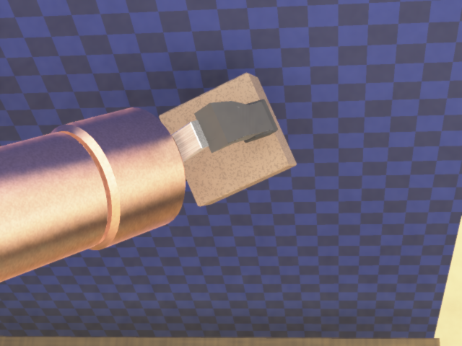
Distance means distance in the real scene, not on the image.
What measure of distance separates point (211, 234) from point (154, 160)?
29.2cm

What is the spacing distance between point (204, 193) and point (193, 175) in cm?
1.3

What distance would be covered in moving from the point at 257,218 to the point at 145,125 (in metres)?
0.27

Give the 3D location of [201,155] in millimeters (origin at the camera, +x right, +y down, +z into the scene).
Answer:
(-19, -11, 524)

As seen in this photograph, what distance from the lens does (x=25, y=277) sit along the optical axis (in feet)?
2.70

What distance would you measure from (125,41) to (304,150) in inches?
6.46

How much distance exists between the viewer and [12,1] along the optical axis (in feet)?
1.68

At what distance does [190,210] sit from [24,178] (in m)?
0.31

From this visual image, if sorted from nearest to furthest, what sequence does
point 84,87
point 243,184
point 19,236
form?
point 19,236 → point 243,184 → point 84,87

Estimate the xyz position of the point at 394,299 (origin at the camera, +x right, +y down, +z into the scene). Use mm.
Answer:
(160, 124, 820)

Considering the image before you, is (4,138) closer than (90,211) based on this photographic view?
No

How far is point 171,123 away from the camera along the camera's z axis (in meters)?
0.53

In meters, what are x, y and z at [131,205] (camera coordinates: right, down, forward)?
(-0.052, 0.017, 0.441)

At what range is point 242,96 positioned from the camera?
0.52 metres

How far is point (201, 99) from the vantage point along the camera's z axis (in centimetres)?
52.3

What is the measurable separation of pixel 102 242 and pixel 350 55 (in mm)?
203

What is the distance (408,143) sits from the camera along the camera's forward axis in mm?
611

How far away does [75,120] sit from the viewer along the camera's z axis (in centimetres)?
60.9

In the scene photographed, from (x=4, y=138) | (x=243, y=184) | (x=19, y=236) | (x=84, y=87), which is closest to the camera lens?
(x=19, y=236)

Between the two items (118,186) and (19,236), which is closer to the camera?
(19,236)

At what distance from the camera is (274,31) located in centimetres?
52.3

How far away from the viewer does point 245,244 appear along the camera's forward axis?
746 millimetres

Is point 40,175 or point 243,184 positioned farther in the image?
point 243,184
